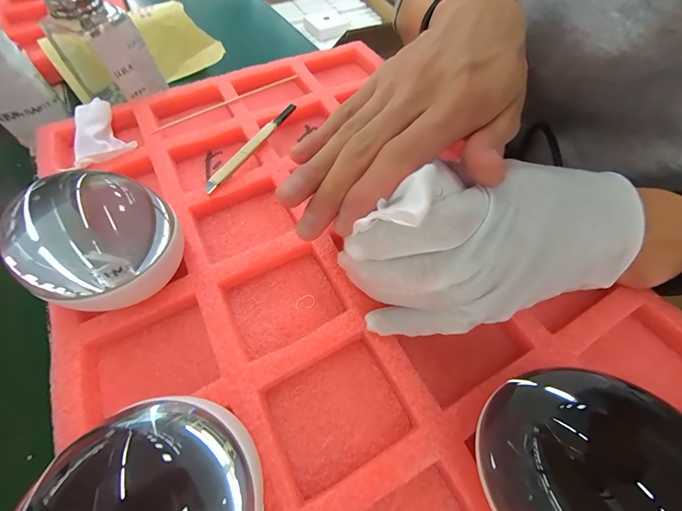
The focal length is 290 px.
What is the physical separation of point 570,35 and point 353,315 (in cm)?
23.7

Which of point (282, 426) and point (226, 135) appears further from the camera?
point (226, 135)

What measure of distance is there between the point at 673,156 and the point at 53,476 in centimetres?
35.8

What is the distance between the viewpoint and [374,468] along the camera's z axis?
134 mm

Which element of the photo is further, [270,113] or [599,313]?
[270,113]

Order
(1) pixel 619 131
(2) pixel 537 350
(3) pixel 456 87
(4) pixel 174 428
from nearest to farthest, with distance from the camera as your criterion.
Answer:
(4) pixel 174 428 < (3) pixel 456 87 < (2) pixel 537 350 < (1) pixel 619 131

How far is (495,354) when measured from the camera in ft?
0.574

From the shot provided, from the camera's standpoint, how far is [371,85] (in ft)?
0.555

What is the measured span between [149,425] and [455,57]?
0.710 ft

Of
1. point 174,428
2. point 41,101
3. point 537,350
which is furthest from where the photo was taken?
point 41,101

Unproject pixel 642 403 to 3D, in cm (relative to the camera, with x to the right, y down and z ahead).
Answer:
(10.6, 5.2, 10.1)

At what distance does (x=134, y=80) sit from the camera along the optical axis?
27.0cm

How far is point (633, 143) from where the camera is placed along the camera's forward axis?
21.6cm

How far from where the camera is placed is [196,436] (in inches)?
4.45

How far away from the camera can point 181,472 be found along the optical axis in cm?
10.2

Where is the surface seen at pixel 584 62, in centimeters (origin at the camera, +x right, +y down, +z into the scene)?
(16.3, -13.0, 19.3)

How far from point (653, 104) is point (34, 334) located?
45.4 cm

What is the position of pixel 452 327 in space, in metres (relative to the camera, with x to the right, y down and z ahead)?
(0.060, 0.038, 0.154)

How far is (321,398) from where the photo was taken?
16.1 cm

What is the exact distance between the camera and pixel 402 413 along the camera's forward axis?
6.15 inches

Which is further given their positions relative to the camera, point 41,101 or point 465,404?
point 41,101

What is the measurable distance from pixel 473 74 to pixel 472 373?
0.161 meters

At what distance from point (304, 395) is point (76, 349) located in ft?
0.428
